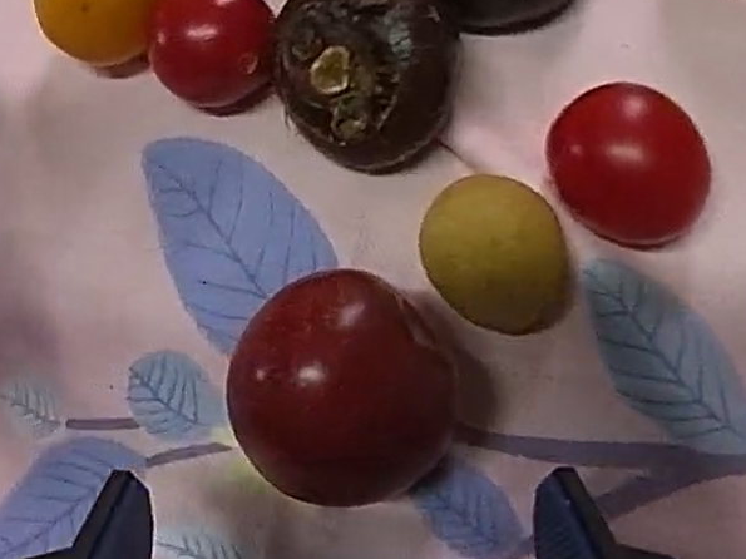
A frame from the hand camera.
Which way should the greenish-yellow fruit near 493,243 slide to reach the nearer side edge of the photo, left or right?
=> Right.
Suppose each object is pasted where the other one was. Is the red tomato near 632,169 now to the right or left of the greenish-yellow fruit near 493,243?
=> Left.
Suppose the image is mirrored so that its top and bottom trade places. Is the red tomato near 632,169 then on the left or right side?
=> Right.
